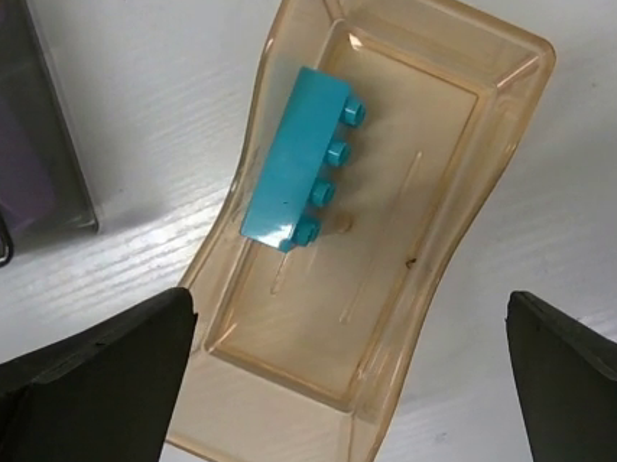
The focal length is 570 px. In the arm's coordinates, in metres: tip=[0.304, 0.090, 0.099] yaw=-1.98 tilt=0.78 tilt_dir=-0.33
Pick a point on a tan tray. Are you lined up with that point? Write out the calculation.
Tan tray: at (275, 423)
Going straight down, the gripper lands at: (372, 258)
Offset right in the image ≈ -0.038 m
Offset up in the image ≈ -0.066 m
Image right, in the arm's axes = (cos(yaw), sin(yaw)) = (cos(-1.98), sin(-1.98)) = (-0.398, -0.917)
Image up, in the arm's axes = (-sin(yaw), cos(yaw)) = (0.917, -0.398)
Move = offset right · image right + offset up · image up = -0.038 · (-0.398, -0.917) + (-0.066) · (0.917, -0.398) = (-0.045, 0.061) m
Goal = tip + move = (0.304, 0.090) + (-0.045, 0.061) = (0.259, 0.151) m
Distance to move = √((-0.045)² + 0.061²) = 0.076 m
Lined up (within 0.02 m)? 0.076 ≥ 0.02, so no
